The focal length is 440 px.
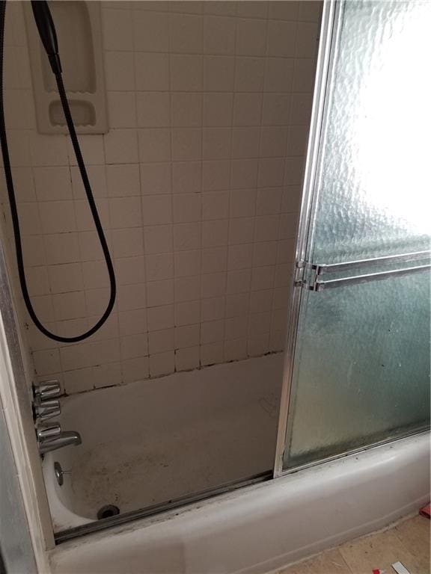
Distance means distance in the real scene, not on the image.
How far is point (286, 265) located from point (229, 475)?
2.85 feet

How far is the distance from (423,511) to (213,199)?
1.32 meters

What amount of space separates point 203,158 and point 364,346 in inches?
33.0

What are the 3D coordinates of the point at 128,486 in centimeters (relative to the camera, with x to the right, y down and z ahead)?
(-32, 72, 159)

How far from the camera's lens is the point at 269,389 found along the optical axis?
2.00 metres

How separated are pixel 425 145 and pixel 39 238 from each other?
46.0 inches

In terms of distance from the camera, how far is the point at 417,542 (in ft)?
4.68

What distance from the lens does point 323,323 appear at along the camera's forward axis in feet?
3.89

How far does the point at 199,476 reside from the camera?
5.41 ft

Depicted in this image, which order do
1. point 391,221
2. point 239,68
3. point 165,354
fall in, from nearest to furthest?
point 391,221 → point 239,68 → point 165,354

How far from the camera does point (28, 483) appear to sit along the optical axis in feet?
2.82

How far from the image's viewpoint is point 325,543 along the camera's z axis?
1.38 m

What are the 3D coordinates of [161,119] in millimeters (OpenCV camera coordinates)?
(-178, -555, 1452)

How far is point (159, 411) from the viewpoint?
1833mm

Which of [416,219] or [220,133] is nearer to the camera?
[416,219]

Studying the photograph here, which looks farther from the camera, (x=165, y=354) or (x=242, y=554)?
(x=165, y=354)

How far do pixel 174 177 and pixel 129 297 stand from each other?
474 millimetres

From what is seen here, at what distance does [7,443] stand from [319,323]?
0.81 m

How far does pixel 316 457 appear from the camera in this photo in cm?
138

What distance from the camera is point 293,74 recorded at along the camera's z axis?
158 cm

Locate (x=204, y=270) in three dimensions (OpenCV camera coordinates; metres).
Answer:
(-0.04, -0.06, 1.72)

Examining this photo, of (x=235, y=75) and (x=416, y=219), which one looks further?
(x=235, y=75)

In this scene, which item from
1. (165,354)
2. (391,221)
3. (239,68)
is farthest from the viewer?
(165,354)
